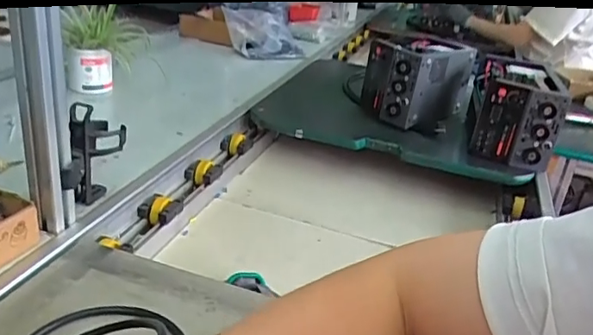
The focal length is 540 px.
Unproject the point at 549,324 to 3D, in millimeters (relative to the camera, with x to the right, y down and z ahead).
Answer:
(112, 69, 241)

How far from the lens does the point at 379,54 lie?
1290mm

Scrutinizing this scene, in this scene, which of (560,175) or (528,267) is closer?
(528,267)

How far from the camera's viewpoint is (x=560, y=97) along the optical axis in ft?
3.407

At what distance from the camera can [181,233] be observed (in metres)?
0.877

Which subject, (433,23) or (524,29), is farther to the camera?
(433,23)

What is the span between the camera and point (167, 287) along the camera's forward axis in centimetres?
65.2

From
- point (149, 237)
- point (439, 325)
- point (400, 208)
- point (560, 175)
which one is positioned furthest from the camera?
point (560, 175)

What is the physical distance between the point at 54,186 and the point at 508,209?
76.6 cm

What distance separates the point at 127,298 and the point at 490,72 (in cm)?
98.9

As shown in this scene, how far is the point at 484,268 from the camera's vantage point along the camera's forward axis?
274mm

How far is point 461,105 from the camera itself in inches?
54.44

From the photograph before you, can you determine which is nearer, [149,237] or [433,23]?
[149,237]

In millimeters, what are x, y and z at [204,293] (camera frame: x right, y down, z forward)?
(-109, 150, 648)

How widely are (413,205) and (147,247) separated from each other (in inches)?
18.89

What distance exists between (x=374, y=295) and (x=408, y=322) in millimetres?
24

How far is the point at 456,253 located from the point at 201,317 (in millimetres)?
383

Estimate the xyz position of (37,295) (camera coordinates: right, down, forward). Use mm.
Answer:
(-291, 144, 612)

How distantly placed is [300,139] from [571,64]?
4.554 feet

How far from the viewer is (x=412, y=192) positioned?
1.031 metres

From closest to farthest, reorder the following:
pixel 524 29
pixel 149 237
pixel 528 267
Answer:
pixel 528 267
pixel 149 237
pixel 524 29

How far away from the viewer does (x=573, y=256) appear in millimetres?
249

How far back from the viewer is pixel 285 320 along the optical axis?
0.288m
